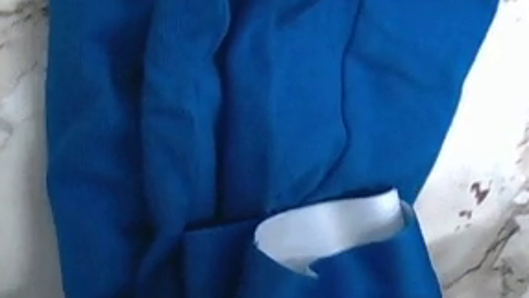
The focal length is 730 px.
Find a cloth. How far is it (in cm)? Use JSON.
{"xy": [272, 17], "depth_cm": 14.7}
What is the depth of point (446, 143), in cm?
23.1
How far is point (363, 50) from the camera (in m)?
0.17
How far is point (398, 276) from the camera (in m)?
0.19
